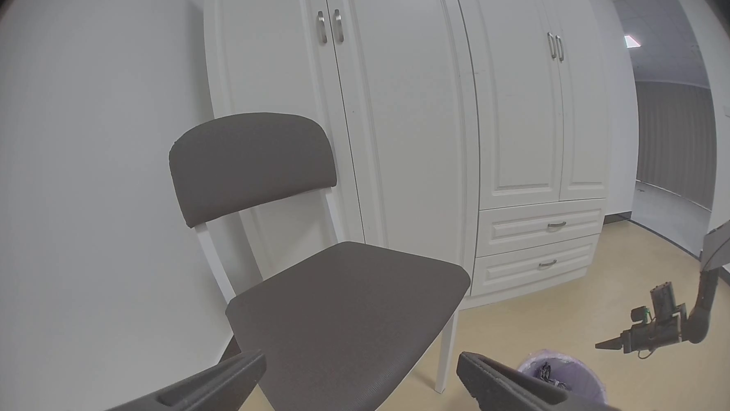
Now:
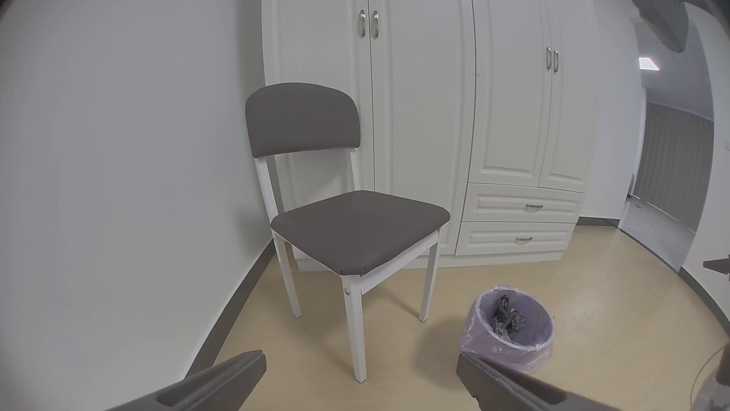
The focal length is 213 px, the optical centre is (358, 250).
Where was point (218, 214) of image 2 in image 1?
[181, 285]
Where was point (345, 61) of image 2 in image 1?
[306, 77]
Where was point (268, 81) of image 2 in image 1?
[215, 112]
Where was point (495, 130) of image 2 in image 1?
[505, 141]
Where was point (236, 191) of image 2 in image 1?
[202, 251]
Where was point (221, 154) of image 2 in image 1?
[178, 211]
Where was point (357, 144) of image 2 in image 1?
[333, 181]
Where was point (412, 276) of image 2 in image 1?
hidden
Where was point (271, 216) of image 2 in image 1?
[227, 299]
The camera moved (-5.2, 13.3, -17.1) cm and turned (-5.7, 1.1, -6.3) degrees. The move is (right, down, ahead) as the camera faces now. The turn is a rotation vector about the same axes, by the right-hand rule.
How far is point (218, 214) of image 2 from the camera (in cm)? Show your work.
Same point in image 1: (181, 285)
Lens distortion: too large to triangulate
Depth by eye ≈ 73.3 cm
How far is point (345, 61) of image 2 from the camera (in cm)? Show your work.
Same point in image 1: (306, 77)
Lens distortion: too large to triangulate
Depth by eye ≈ 59.9 cm
